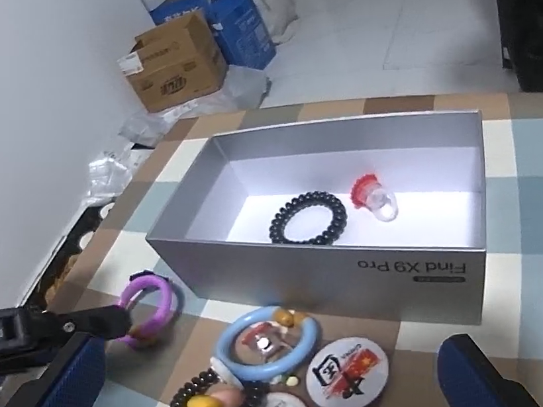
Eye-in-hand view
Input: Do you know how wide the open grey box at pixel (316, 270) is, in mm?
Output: Close to 115 millimetres.
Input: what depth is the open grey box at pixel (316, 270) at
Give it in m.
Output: 0.190 metres.
